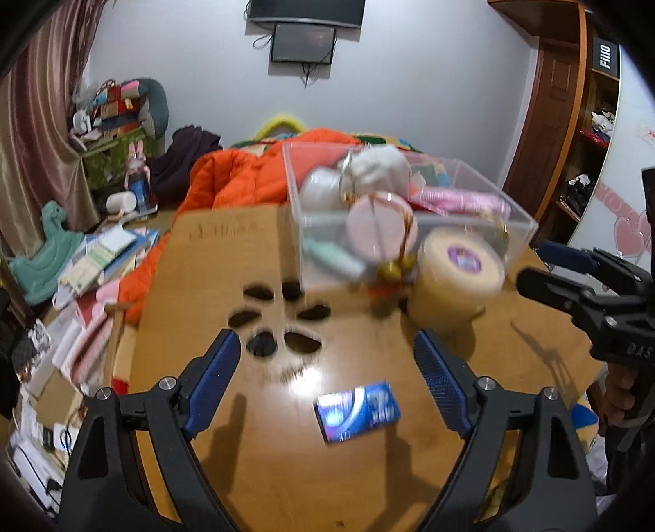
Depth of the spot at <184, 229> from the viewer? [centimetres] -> 24.5 centimetres.
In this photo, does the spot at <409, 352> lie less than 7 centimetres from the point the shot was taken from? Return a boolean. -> False
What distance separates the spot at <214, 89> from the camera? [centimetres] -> 126.7 centimetres.
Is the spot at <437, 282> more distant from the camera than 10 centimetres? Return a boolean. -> True
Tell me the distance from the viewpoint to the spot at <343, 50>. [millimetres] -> 1236 millimetres.
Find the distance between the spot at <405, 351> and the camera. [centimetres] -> 17.1 centimetres.
